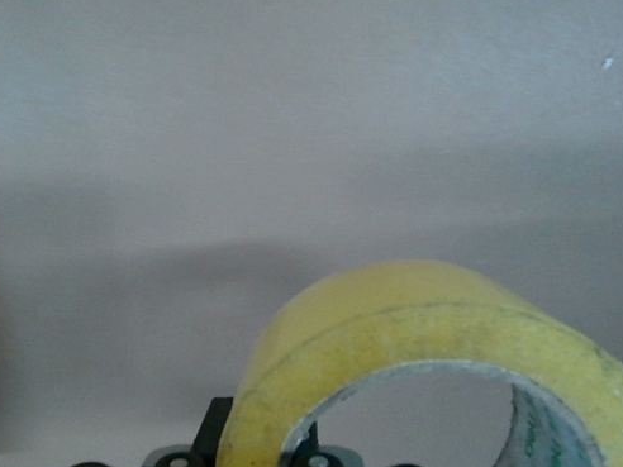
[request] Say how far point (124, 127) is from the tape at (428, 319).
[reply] 22.1 cm
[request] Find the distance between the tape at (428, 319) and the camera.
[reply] 11.2 cm
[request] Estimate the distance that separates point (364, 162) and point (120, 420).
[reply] 22.4 cm
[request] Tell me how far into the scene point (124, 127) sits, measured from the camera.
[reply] 27.2 cm
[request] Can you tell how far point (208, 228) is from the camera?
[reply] 28.7 cm
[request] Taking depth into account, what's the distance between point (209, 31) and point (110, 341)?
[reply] 19.0 cm
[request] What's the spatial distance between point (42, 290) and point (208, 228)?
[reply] 10.7 cm
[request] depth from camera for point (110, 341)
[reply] 29.5 cm
